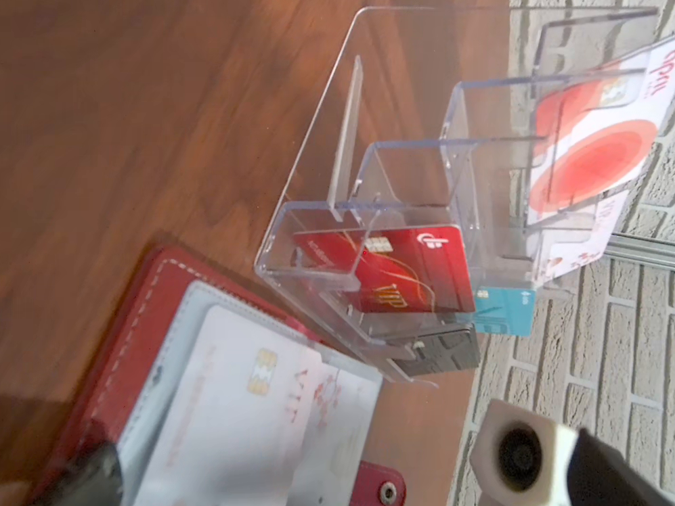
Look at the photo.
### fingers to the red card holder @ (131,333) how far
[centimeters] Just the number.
5.1

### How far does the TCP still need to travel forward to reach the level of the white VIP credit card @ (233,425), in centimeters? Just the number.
2.3

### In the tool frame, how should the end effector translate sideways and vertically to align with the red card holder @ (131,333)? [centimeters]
4.4 left and 2.1 up

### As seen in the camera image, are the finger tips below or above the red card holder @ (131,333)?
below

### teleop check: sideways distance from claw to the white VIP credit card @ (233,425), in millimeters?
29 left

